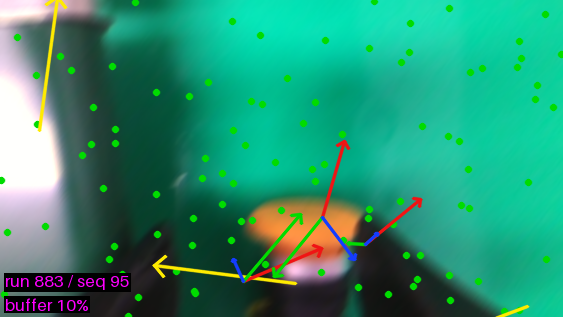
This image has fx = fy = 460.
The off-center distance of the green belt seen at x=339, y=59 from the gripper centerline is 0.024m to the right.
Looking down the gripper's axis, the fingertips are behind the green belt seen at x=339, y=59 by 0.063m.
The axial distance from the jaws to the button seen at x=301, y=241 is 0.011m.
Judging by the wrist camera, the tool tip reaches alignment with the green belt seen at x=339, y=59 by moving up.
